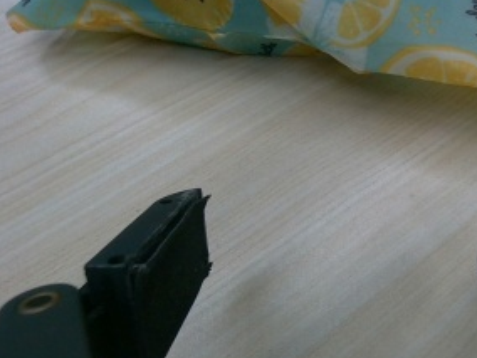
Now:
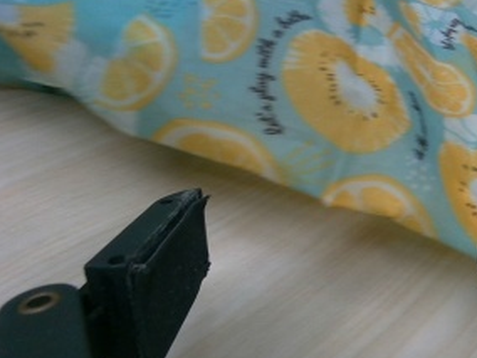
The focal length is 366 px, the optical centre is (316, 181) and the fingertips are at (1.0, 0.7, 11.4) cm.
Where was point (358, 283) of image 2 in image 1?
out of view
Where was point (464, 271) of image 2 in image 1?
out of view
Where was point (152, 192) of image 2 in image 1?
[366, 125]
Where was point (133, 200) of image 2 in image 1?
[353, 134]
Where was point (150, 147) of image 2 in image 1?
[363, 85]
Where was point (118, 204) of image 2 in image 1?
[341, 137]
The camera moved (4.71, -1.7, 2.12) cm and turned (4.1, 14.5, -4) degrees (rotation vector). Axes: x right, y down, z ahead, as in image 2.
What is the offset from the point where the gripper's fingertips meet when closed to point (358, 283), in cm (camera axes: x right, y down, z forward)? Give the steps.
In image 1: out of view, so can't triangulate
Estimated depth: about 13.8 cm
Right of the camera = (x - centre x) * depth / focal length = (358 - 316) * 13.8 / 366 = 1.6 cm
Down from the camera = (y - centre y) * depth / focal length = (283 - 181) * 13.8 / 366 = 3.8 cm
From the fingertips = (right, down, depth) - fingertips = (1.6, 3.8, 13.8) - (1.0, 0.7, 11.4) = (0.6, 3.1, 2.4) cm
Between the fingers? no
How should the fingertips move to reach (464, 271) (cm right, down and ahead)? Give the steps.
In image 1: out of view, so can't triangulate
Estimated depth: about 15.6 cm
Right of the camera = (x - centre x) * depth / focal length = (464 - 316) * 15.6 / 366 = 6.3 cm
Down from the camera = (y - centre y) * depth / focal length = (271 - 181) * 15.6 / 366 = 3.8 cm
From the fingertips = (right, down, depth) - fingertips = (6.3, 3.8, 15.6) - (1.0, 0.7, 11.4) = (5.3, 3.1, 4.2) cm
Between the fingers? no
